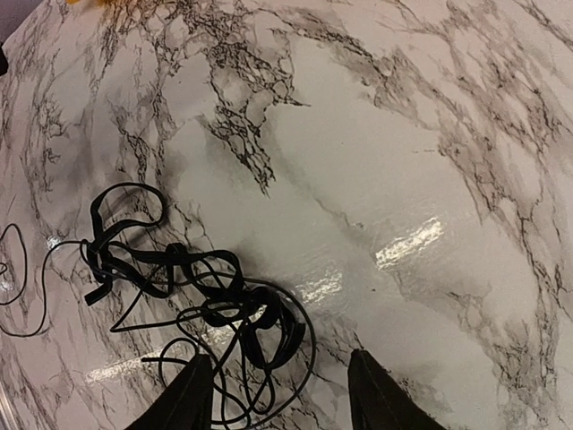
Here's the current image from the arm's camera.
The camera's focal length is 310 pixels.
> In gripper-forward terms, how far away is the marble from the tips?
~9.8 centimeters.
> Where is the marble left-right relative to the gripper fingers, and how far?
5.1 centimeters to the right.
